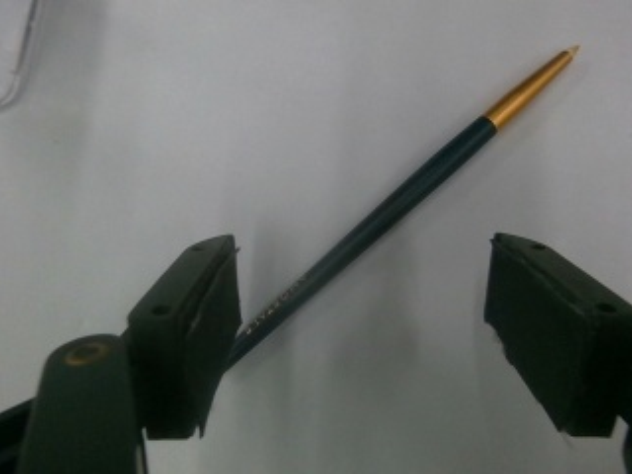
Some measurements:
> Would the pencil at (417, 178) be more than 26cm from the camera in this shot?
no
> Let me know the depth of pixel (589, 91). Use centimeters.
around 13.6cm
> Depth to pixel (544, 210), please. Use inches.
around 5.2in
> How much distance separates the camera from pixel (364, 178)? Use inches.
around 5.2in
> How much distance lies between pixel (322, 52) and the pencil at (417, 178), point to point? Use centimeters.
around 5.1cm
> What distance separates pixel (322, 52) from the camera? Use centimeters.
around 13.6cm
